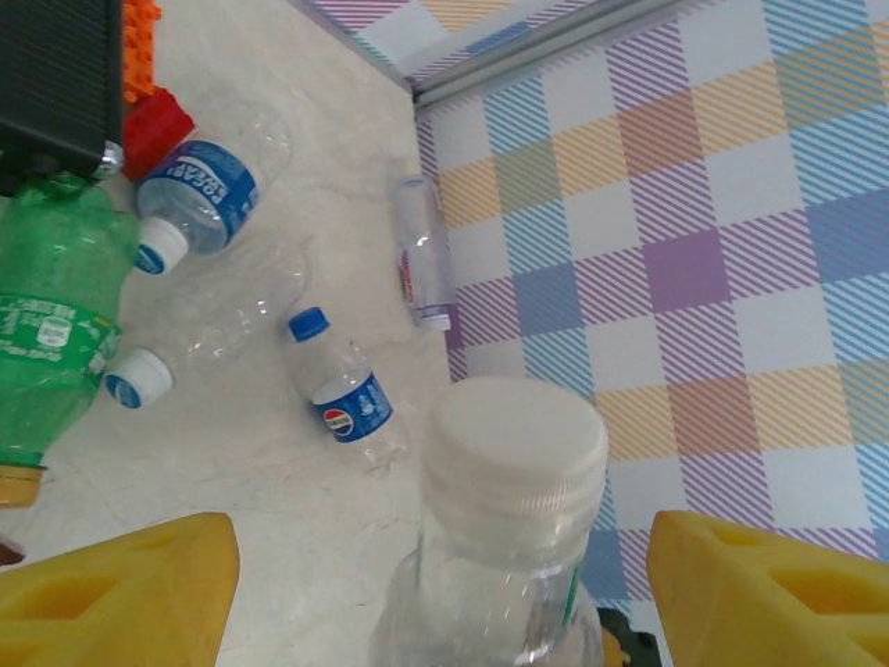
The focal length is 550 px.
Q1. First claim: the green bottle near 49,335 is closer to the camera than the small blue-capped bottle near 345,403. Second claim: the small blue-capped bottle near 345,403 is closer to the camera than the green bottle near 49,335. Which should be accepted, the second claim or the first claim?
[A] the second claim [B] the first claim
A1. B

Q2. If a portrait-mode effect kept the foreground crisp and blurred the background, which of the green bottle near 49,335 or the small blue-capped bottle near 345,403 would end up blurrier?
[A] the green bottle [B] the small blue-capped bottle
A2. B

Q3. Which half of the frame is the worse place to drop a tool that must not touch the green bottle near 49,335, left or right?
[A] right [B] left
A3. B

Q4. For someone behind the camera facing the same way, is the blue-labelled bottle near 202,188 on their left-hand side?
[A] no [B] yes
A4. B

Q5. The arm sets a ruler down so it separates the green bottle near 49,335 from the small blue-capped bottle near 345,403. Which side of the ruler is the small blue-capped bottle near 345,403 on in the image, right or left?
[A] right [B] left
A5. A

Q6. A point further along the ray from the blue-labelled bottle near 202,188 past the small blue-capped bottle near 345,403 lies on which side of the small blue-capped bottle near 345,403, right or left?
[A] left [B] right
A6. B

